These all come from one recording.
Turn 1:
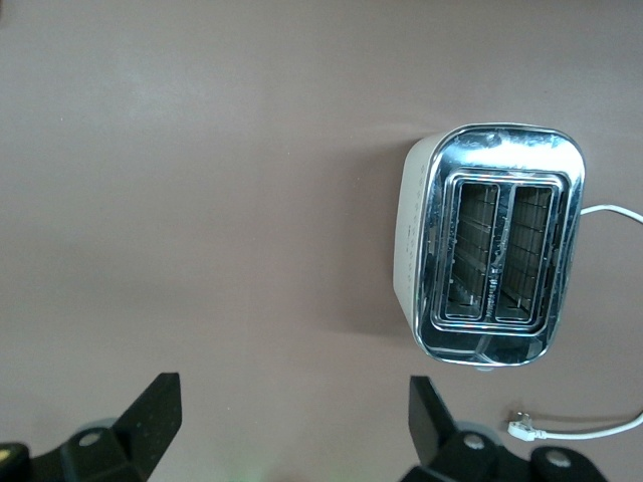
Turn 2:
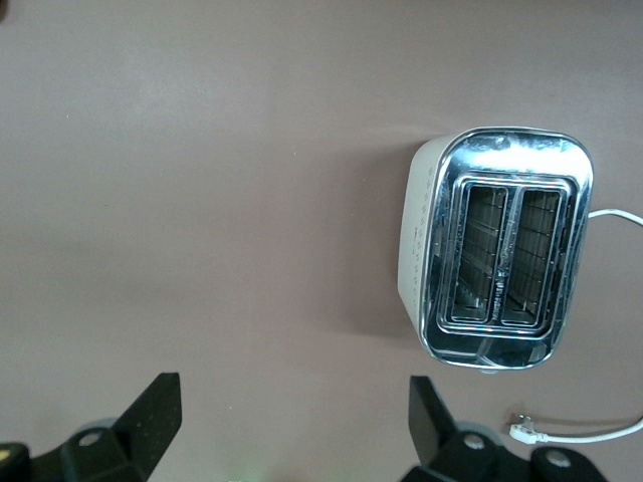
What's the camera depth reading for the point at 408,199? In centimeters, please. 51.1
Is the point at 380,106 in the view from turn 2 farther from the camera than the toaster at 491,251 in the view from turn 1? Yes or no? Yes
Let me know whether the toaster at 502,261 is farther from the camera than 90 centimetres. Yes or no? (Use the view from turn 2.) No
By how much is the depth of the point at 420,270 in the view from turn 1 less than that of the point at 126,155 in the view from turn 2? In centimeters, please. 16.0
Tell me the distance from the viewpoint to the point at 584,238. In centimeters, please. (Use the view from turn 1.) 56.3
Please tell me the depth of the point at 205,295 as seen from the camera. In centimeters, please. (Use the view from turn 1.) 59.5
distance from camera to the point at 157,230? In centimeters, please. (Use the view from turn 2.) 57.7
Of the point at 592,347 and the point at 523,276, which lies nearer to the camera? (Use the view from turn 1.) point at 523,276
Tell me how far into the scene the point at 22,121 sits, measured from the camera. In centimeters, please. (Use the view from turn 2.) 55.2
